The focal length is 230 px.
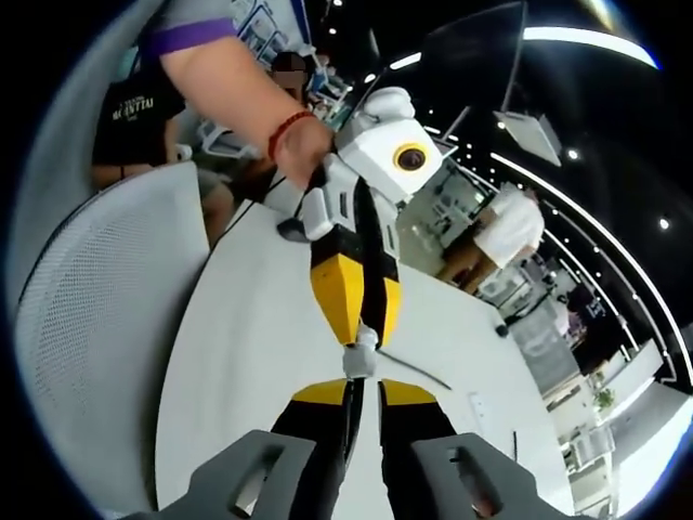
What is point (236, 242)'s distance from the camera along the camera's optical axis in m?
0.394

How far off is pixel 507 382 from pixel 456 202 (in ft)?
15.189

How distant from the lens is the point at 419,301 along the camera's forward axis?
24.29 inches

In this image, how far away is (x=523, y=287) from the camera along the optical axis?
2.717 m

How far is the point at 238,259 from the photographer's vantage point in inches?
14.47

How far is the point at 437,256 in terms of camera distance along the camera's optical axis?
3.654 m

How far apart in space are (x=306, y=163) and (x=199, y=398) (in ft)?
0.902

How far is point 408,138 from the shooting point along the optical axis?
14.9 cm

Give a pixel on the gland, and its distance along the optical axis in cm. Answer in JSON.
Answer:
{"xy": [362, 358], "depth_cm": 11.5}

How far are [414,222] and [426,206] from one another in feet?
2.608

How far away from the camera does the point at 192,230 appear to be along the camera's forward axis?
0.281m

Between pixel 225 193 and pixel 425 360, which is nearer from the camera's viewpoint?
pixel 425 360

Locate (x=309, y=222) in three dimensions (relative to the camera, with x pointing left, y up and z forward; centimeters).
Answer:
(3.1, 3.0, 14.2)

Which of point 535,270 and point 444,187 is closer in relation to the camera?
point 535,270

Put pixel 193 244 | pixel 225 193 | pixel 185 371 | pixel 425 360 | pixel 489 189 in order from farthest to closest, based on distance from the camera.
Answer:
1. pixel 489 189
2. pixel 225 193
3. pixel 425 360
4. pixel 193 244
5. pixel 185 371

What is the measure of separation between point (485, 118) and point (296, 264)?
4335 millimetres

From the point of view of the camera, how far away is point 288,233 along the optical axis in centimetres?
47.9

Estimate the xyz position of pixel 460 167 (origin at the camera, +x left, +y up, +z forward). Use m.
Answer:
(-2.391, 2.360, 4.546)
